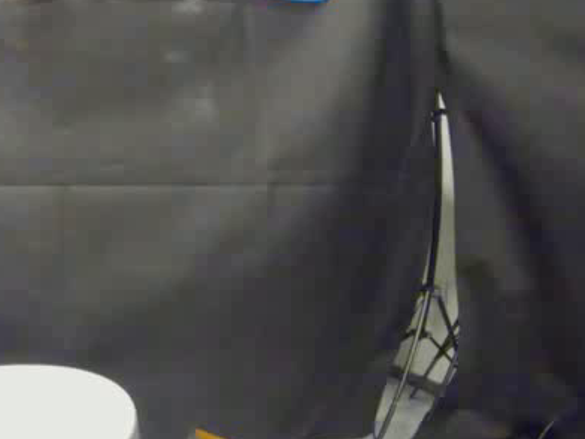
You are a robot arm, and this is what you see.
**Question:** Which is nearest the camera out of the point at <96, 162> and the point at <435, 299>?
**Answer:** point at <96, 162>

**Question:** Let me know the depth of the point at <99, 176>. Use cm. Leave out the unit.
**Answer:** 72.7

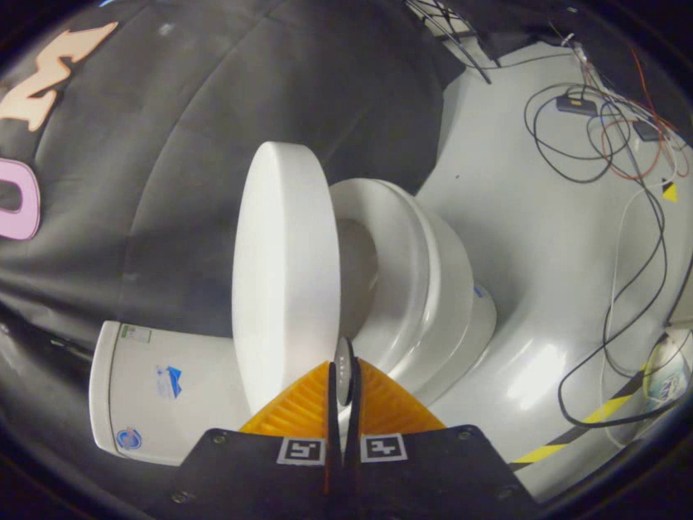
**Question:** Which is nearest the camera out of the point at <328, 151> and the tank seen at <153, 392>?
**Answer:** tank seen at <153, 392>

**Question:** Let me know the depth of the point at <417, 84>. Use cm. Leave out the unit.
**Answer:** 59.4

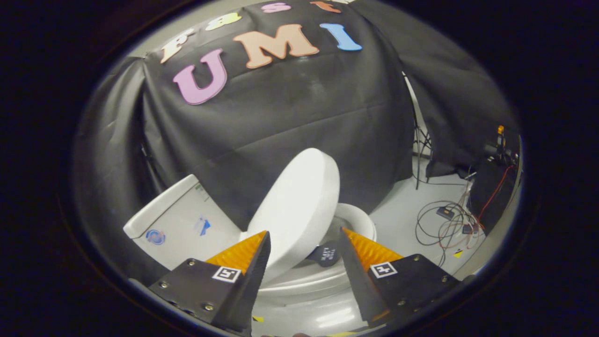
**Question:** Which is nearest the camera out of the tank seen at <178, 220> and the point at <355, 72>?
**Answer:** tank seen at <178, 220>

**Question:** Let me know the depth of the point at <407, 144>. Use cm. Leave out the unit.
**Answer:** 83.4

